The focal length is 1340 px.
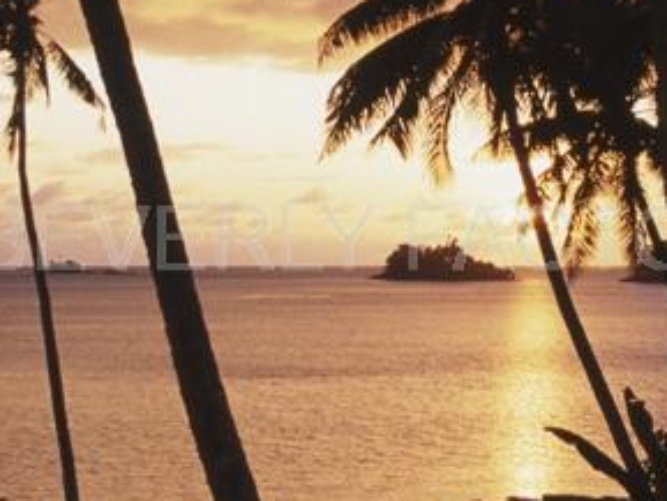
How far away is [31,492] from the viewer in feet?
132

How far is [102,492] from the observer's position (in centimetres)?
4127

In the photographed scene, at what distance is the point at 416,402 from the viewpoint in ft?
226

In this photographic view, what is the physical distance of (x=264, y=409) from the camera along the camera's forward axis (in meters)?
64.6

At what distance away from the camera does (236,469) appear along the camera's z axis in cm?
1050

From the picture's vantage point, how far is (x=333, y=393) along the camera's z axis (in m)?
72.5

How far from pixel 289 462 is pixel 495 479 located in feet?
24.2

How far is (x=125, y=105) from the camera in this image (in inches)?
422

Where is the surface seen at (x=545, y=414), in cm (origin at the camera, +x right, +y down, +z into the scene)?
(1038, 801, 6554)

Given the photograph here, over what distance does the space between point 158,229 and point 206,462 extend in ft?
6.12

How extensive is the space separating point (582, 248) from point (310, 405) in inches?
1791

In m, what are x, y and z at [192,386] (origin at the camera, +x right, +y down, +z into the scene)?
(-1.10, 1.07, 10.54)

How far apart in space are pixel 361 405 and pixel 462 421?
23.5 ft

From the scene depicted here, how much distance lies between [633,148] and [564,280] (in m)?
2.22

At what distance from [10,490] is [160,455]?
9.41 m

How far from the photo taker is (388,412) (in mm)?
64553

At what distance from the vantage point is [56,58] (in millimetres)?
22384

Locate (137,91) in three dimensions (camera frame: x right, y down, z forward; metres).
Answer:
(-1.58, -1.28, 10.81)
